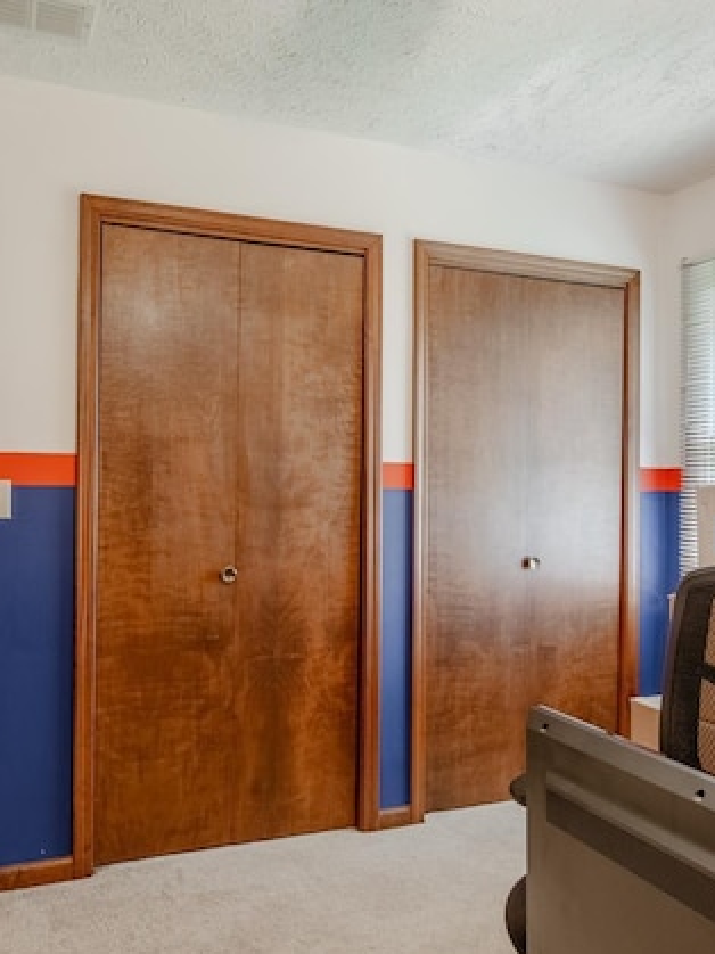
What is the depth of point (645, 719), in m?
2.13
